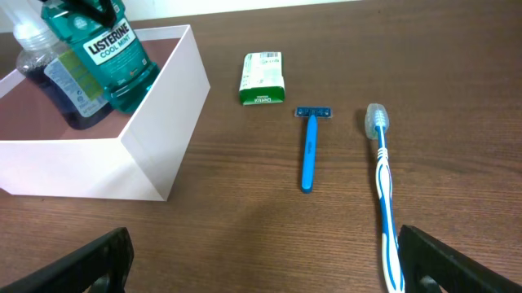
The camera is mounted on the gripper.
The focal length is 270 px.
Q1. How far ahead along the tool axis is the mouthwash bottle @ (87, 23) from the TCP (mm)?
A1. 214 millimetres

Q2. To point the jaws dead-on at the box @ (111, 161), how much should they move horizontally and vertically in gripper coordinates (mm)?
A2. 122 millimetres to the left; 31 millimetres down

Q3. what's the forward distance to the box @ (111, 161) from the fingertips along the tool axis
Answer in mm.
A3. 119 millimetres

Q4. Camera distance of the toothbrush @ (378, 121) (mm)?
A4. 268 millimetres

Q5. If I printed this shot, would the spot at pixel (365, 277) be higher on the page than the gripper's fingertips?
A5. no

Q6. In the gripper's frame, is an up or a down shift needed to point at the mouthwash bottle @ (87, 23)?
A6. up

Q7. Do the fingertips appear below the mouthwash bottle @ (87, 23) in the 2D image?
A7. yes

